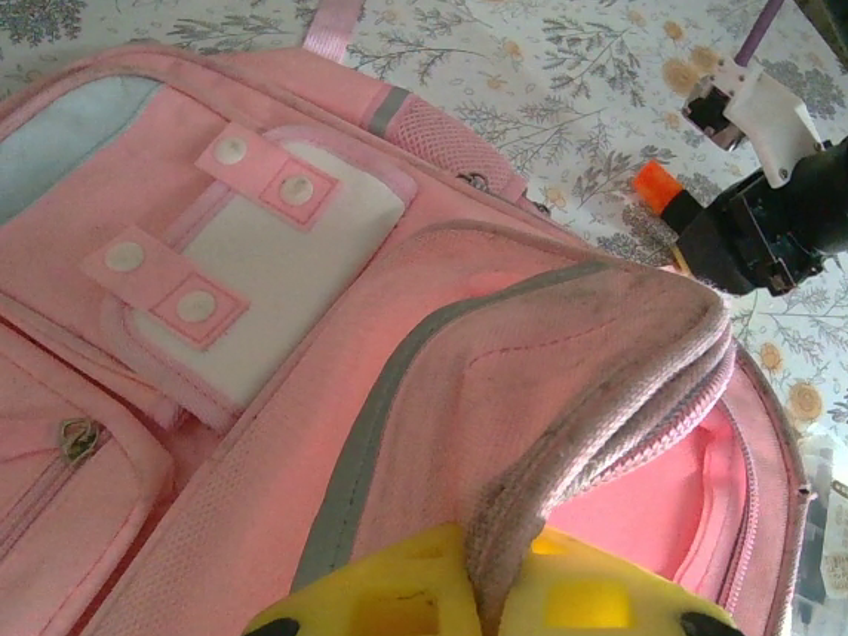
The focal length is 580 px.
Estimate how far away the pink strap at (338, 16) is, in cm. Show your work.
Real size ≈ 2.7 cm
Edge pixels: (318, 8), (355, 23)
Apparent size = √((355 - 318)² + (23 - 8)²) = 40 px
Depth = focal length · real size / apparent size = 580 · 2.7 / 40 = 39.1 cm
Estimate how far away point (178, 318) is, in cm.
22.8
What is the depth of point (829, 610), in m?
0.35
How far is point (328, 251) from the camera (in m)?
0.25
